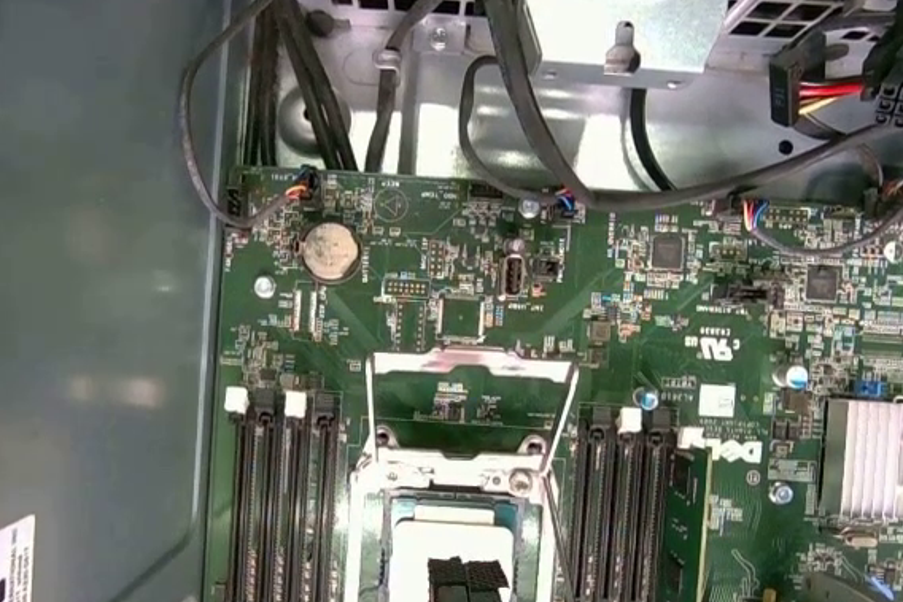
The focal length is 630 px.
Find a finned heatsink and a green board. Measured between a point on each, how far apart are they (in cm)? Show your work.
Finned heatsink: at (879, 443), depth ≈ 22.2 cm
Green board: at (628, 297), depth ≈ 23.0 cm
Difference across the image ≈ 10.2 cm
Depth difference = 23.0 − 22.2 = 0.8 cm
Total distance = √(difference across the image² + depth difference²) = √(10.2² + 0.8²) = 10.2 cm
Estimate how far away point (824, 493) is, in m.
0.227
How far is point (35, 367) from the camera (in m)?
0.127
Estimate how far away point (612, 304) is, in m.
0.231
